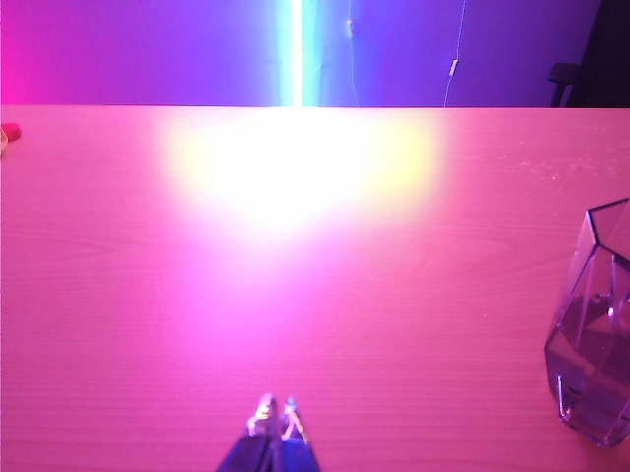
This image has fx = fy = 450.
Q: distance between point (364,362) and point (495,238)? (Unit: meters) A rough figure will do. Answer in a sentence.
Going straight from point (364,362) to point (495,238) covers 0.19 meters.
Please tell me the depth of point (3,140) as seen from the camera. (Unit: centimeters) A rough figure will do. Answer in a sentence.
The depth of point (3,140) is 53 centimeters.
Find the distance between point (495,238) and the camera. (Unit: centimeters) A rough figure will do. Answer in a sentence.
The distance between the lens and point (495,238) is 39 centimeters.
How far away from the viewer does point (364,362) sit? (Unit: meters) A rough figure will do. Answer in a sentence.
Looking through the camera, point (364,362) is about 0.27 meters away.
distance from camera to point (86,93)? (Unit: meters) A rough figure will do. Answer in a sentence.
From where the picture was taken, point (86,93) is about 1.72 meters away.
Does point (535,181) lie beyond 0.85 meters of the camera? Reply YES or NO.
NO
